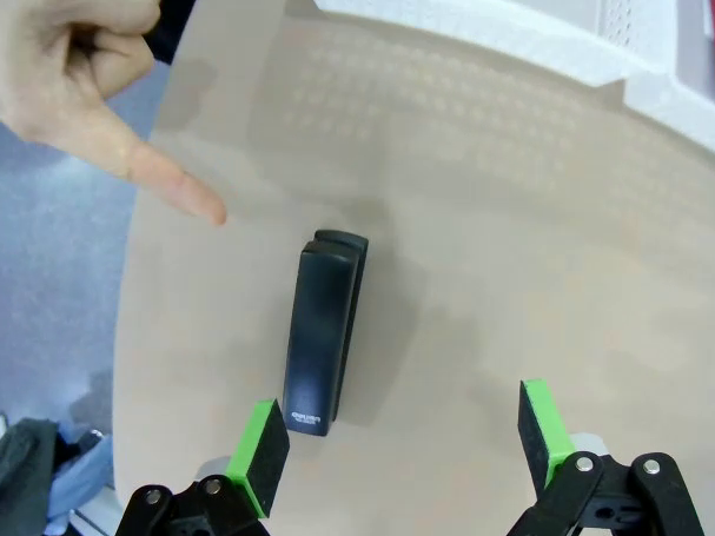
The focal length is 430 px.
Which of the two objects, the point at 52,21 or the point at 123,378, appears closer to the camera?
the point at 52,21

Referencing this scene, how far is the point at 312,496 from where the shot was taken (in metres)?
0.279

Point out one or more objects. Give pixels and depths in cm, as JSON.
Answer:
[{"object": "stapler", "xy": [324, 333], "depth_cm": 21.5}]

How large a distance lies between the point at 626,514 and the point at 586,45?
20.9cm

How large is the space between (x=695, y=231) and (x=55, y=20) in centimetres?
39.0

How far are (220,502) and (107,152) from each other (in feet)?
0.453

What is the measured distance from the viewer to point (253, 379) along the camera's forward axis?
10.69 inches

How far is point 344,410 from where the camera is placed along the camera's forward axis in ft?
0.885

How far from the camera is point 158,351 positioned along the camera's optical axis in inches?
10.78

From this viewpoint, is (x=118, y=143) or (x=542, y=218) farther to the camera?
(x=542, y=218)

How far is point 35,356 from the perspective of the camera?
1.283 metres

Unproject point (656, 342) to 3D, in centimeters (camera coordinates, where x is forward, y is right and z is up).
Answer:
(25.3, 21.6, -5.2)

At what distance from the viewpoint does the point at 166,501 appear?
0.087m

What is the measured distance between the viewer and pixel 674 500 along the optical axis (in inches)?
2.62

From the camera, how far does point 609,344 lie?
0.837 ft

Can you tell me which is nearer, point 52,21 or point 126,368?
point 52,21

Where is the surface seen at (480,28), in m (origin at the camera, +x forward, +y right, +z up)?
(0.210, 0.069, 0.136)

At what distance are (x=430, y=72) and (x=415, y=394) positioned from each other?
205 millimetres
